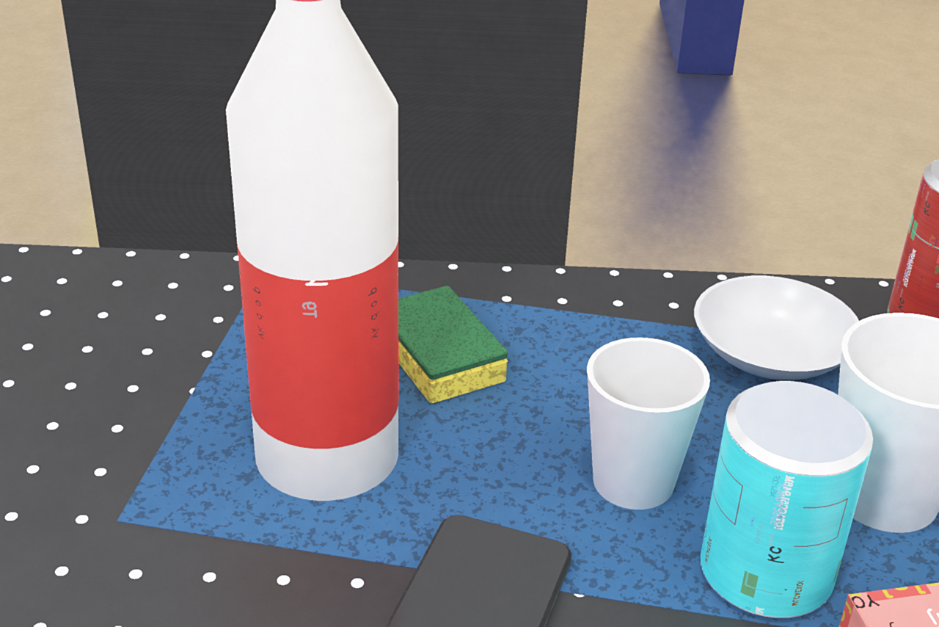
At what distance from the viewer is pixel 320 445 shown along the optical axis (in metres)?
0.737

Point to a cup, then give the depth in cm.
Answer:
[895,419], 69.9 cm

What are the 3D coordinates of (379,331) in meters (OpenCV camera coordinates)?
(-0.050, 0.010, 0.713)

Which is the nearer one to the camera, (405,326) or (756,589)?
(756,589)

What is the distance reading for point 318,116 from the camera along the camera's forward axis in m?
0.628

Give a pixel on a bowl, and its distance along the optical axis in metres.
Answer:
(774, 326), 0.917 metres

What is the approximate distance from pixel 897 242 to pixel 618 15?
122.5 centimetres

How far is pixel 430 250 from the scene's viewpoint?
2140 millimetres

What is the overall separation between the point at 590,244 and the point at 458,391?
168.4 cm

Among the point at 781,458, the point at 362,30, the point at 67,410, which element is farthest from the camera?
the point at 362,30

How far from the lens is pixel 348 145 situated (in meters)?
0.635

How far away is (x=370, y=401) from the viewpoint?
2.406 ft

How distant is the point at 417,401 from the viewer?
84.1 centimetres

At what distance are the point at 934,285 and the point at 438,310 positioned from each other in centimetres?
33.9

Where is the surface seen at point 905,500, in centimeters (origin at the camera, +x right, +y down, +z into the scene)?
(24.8, 10.6, 73.5)

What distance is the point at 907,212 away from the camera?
263.8 centimetres

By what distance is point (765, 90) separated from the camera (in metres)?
3.103

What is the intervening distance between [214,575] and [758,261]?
190.0 centimetres
